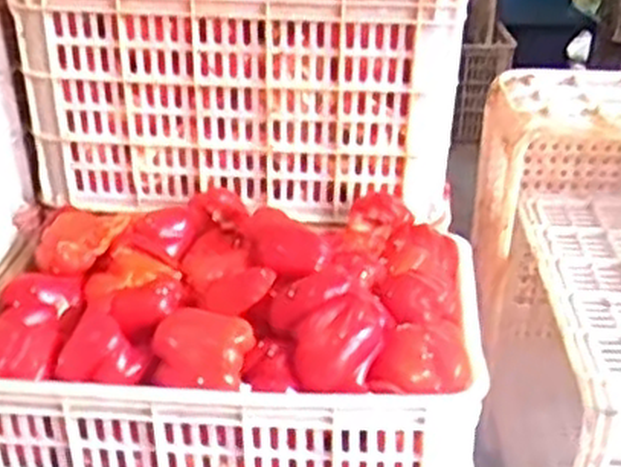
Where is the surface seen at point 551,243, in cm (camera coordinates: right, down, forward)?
(31.8, 1.3, 114.7)

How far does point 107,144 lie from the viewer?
104.5cm

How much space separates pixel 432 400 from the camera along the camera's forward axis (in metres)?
0.757

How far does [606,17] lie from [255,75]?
191.7cm

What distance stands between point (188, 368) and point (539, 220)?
61.3 cm

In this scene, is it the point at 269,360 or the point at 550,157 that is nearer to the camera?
the point at 269,360

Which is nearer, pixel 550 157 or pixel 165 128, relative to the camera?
pixel 165 128

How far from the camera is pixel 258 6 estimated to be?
3.110ft

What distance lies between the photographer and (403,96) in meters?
0.997

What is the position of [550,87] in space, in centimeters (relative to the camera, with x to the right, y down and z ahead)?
(33.9, -20.5, 124.7)

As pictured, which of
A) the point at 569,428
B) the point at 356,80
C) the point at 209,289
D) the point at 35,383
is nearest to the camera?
the point at 35,383

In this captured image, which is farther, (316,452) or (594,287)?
(594,287)

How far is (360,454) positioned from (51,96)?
551 mm

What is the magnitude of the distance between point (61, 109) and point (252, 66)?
233mm

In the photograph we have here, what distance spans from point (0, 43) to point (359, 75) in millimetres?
397

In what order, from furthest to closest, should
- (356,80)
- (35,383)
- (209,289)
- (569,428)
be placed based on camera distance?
1. (569,428)
2. (356,80)
3. (209,289)
4. (35,383)

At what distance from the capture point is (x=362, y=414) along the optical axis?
0.756 meters

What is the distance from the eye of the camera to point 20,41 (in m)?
0.997

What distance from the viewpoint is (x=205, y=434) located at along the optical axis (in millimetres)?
781

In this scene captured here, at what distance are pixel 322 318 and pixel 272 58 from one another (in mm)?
327

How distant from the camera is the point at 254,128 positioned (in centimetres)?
101.7

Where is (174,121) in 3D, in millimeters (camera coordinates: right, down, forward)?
(-157, -129, 1022)

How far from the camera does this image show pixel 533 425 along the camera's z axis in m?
1.275
